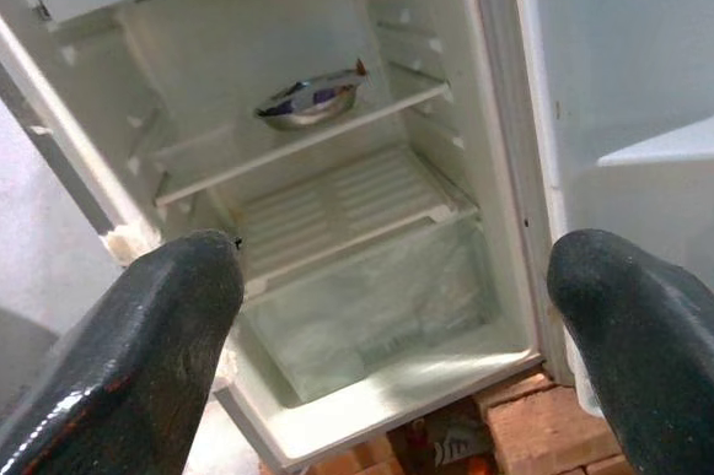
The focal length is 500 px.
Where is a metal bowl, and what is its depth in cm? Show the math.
Pixel: (302, 101)
Edges: (263, 120), (366, 79)
Size in the image = √((366 - 263)² + (120 - 79)²) = 111 px
Real size ≈ 13.8 cm
Depth = focal length · real size / size in the image = 500 · 13.8 / 111 = 62.2 cm
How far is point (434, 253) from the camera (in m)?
0.71
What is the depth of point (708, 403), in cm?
6.1
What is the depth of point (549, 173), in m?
0.42
